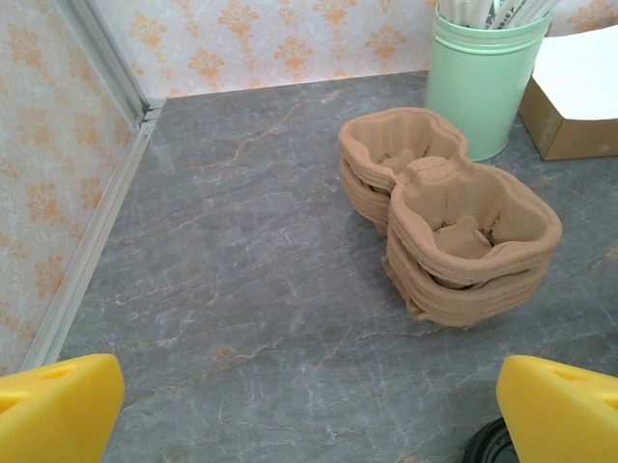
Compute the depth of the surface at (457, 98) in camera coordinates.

395 millimeters

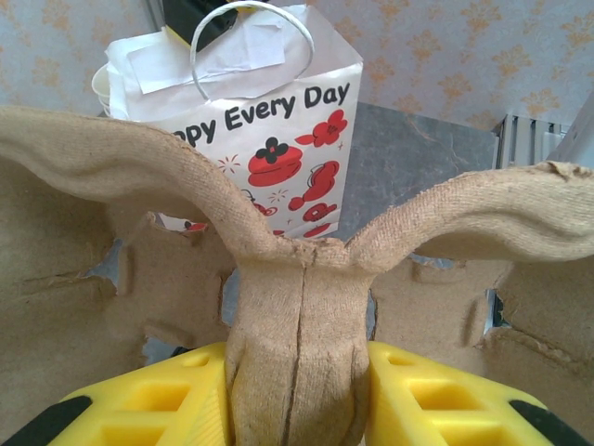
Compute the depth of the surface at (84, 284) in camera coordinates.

118 millimeters

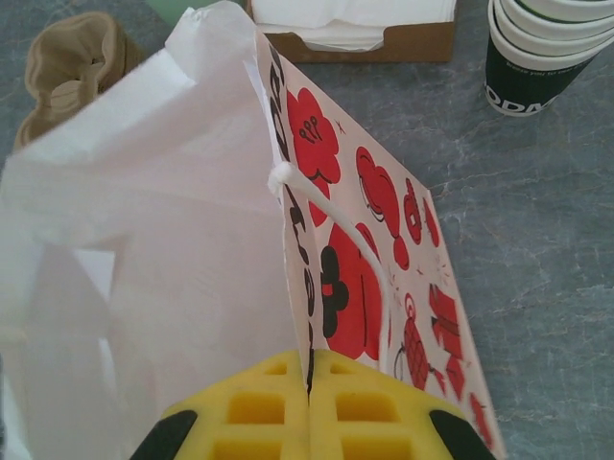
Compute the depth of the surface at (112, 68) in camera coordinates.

375 millimeters

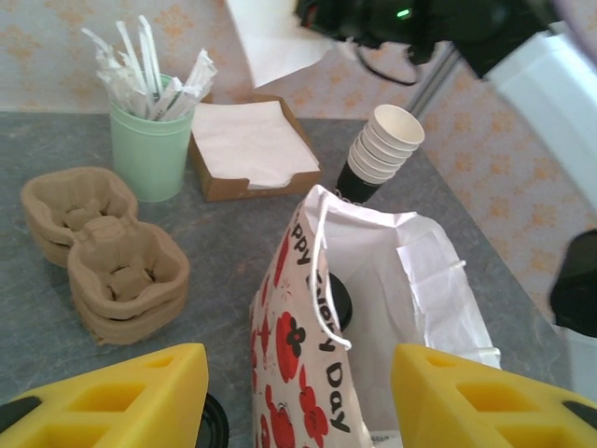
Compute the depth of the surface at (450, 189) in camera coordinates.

858 millimeters

